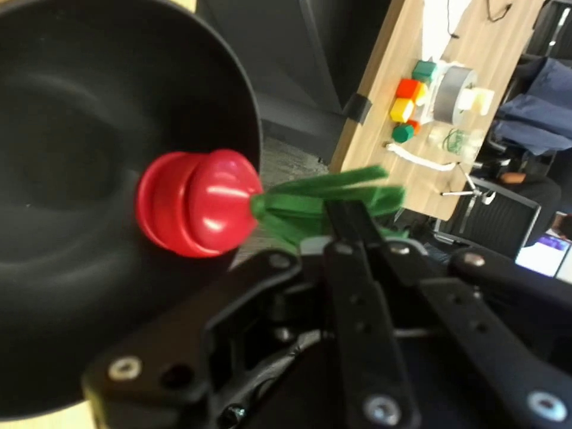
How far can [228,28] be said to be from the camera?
1315 millimetres

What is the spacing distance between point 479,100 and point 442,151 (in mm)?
270

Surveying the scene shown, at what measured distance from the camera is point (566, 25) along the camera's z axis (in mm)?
2863

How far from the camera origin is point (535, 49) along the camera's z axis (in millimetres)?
2970

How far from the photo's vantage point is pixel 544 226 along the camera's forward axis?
2.507m

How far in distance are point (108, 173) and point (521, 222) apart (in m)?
2.532

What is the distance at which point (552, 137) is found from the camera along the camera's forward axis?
9.371 feet

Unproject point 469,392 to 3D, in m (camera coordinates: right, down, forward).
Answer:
(0.032, 0.031, 0.077)

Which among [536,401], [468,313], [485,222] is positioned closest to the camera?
[536,401]

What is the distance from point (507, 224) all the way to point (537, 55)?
4.365 ft

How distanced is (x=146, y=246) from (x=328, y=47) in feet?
3.153

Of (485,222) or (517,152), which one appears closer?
(485,222)

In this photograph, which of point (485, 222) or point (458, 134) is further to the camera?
point (485, 222)

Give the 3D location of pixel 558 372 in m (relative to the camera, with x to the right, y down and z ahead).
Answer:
(0.047, 0.027, 0.076)

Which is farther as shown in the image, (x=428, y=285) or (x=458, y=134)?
(x=458, y=134)

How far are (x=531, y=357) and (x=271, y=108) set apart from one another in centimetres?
105.1

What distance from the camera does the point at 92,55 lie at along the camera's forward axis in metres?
0.191

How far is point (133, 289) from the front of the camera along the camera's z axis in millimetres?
243

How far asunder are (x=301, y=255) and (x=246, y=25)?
1213 mm

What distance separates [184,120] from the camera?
9.11 inches

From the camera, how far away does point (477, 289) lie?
0.116 meters

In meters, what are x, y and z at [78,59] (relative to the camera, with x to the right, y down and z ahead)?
(-0.090, -0.067, 0.189)

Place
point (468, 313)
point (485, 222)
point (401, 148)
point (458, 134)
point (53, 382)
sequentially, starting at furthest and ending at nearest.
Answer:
point (485, 222) > point (458, 134) > point (401, 148) > point (53, 382) > point (468, 313)
